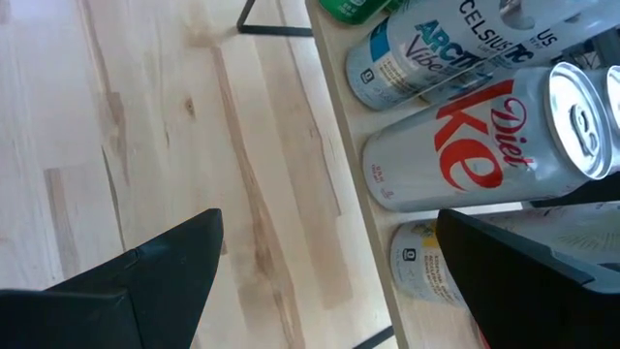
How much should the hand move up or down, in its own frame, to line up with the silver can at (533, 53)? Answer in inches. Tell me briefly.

It's 2.2 inches up.

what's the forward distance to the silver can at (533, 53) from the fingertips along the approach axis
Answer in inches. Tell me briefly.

Estimated 5.1 inches.

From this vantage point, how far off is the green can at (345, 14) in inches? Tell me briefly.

I'd estimate 9.2 inches.

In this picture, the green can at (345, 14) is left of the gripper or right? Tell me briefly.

Right, no doubt.

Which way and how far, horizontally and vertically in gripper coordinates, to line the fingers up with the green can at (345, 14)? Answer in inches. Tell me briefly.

Move the gripper 0.7 inches right and 3.3 inches up.

